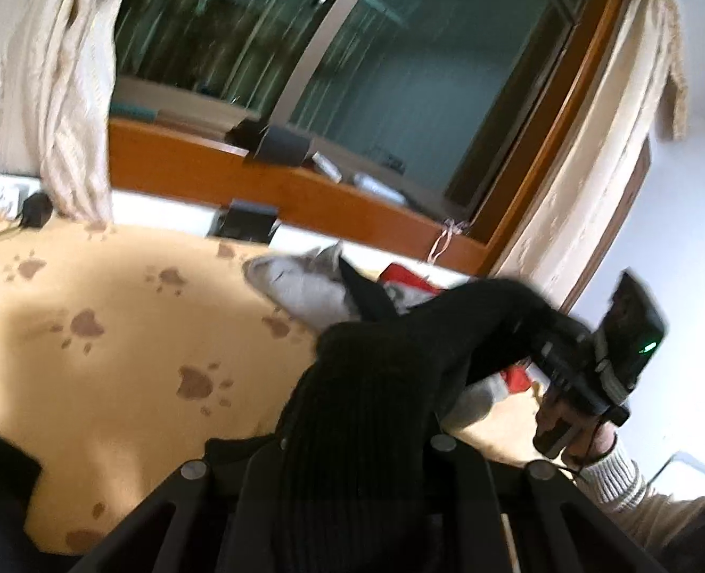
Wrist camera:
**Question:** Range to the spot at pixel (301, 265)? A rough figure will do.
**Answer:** Approximately 53 cm.

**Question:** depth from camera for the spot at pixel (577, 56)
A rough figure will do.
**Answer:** Somewhere near 70 cm.

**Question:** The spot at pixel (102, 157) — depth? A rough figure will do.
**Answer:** Looks like 36 cm.

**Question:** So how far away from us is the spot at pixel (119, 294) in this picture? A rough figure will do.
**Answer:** It's roughly 32 cm from the lens.

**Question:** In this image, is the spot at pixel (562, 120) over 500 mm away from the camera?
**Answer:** Yes.

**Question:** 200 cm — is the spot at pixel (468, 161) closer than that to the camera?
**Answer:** Yes.

